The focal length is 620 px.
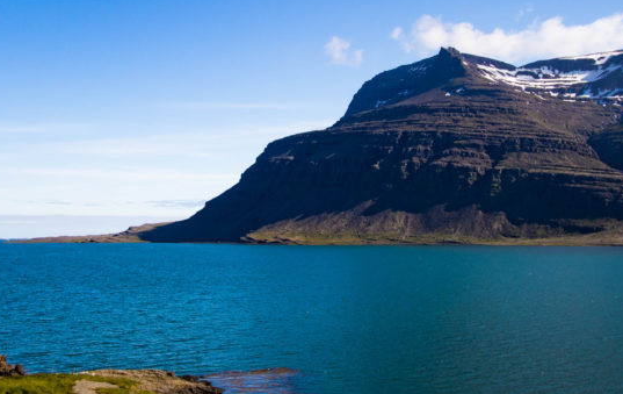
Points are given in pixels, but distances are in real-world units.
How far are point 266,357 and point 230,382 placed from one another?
12.1 metres

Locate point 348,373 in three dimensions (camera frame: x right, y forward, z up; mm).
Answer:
(3826, 65672, -19057)

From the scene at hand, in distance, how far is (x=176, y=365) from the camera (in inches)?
2724

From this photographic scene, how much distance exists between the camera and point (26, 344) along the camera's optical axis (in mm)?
76068

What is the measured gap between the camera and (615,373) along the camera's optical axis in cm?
6534

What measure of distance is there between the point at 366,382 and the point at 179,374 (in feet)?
65.1

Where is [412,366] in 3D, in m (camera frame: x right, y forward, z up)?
(10.94, 68.14, -18.86)

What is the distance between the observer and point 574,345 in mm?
79080

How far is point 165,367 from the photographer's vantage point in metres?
67.9

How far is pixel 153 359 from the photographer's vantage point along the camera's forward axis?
70.9 metres

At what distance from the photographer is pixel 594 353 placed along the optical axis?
7441 cm

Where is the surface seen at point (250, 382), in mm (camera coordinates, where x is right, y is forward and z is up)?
(-6419, 62219, -19216)

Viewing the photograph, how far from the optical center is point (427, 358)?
7201cm

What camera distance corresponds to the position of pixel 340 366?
68874 mm
